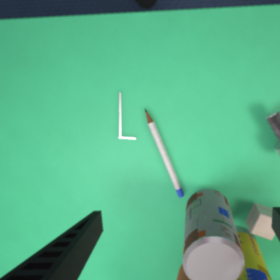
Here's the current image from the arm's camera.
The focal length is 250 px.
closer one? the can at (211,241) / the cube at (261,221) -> the can
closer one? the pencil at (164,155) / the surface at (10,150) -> the pencil at (164,155)
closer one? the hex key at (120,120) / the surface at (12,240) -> the hex key at (120,120)
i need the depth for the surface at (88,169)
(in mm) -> 388 millimetres
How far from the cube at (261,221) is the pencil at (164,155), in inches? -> 6.4 inches
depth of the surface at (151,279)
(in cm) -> 41.5 centimetres
